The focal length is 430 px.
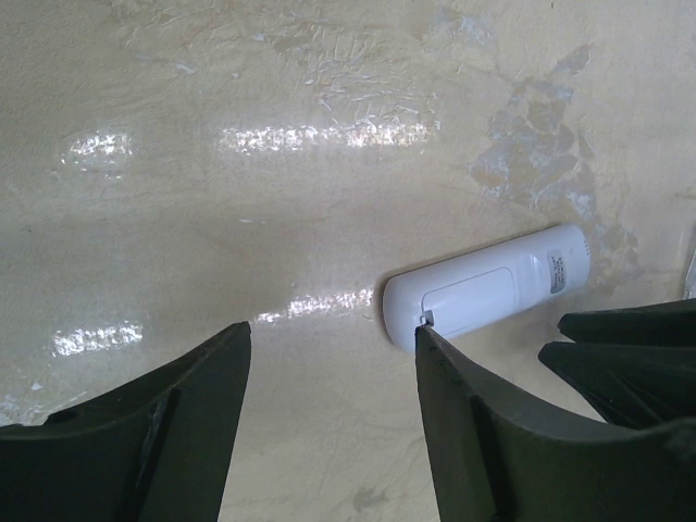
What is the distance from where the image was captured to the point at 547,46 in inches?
10.05

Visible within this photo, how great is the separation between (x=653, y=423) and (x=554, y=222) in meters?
0.13

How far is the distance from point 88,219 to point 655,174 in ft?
1.18

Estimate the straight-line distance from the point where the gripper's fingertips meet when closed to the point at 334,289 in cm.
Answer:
8.5

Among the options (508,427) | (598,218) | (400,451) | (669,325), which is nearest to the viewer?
(508,427)

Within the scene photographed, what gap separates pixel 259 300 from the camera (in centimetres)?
22.0

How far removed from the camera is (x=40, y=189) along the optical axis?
18.0 centimetres

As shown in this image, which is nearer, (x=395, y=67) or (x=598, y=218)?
(x=395, y=67)

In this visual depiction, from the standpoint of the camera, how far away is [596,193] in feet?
0.94

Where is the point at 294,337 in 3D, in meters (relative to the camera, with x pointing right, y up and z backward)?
(-0.033, -0.040, -0.229)

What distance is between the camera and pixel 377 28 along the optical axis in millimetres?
219

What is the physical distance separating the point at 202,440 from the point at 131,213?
0.433ft

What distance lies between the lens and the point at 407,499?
27.3 centimetres

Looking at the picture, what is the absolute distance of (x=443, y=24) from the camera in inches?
9.08

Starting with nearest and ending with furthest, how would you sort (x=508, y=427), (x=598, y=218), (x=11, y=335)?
(x=508, y=427) → (x=11, y=335) → (x=598, y=218)

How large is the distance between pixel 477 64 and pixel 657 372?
18.3cm

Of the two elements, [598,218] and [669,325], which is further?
[598,218]

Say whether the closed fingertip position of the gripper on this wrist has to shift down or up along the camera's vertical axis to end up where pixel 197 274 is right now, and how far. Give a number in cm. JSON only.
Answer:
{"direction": "up", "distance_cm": 1.9}

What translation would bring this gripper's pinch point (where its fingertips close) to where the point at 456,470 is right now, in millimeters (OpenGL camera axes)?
(31, -21, 55)

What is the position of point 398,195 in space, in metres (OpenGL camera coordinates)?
(0.024, 0.039, -0.237)

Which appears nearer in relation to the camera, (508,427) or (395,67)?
(508,427)

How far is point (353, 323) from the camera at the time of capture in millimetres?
240

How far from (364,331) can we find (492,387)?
0.15m

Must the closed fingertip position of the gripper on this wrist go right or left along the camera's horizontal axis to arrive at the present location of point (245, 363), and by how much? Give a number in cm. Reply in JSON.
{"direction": "left", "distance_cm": 2.8}

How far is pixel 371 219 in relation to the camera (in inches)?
9.20

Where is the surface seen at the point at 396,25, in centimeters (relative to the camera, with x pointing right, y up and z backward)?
(2.2, 12.6, -22.2)

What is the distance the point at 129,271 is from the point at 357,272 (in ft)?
0.37
